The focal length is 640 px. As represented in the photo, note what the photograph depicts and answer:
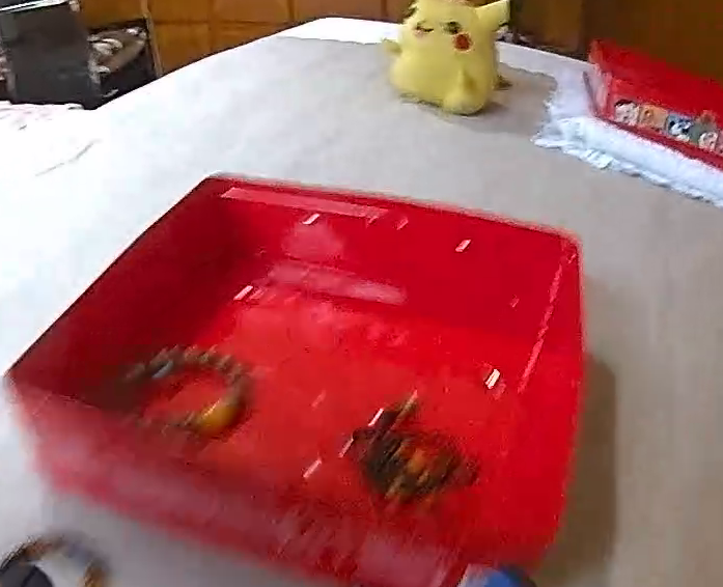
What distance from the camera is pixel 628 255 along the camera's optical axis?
0.50 metres

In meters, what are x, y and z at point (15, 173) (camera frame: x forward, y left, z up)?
(0.602, 0.360, 0.142)

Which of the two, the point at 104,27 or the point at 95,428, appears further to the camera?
the point at 104,27

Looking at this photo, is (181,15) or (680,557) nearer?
(680,557)

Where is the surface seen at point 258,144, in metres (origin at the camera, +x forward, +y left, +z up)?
(0.641, 0.101, 0.156)

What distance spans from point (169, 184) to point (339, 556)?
16.51 inches

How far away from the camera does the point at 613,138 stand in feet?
2.14

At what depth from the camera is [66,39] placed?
2.17m

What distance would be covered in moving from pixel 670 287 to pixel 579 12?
6.709 ft

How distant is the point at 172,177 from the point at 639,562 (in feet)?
1.63

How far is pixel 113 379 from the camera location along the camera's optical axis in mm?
340

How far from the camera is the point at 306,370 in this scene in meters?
0.37

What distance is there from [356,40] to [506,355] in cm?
82.5

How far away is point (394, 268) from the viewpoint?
1.393 feet

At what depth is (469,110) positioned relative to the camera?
0.74 metres

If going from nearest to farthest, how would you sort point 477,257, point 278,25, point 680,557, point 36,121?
point 680,557
point 477,257
point 36,121
point 278,25

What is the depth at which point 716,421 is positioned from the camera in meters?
0.35

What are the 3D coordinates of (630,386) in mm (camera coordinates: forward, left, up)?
(369, -168, -51)

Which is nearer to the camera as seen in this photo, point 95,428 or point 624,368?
point 95,428

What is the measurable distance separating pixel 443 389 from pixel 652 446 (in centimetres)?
12.8

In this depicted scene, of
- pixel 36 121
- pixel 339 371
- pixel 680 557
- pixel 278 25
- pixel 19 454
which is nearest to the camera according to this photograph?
pixel 680 557

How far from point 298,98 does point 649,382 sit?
0.56m

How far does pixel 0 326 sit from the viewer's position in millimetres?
391
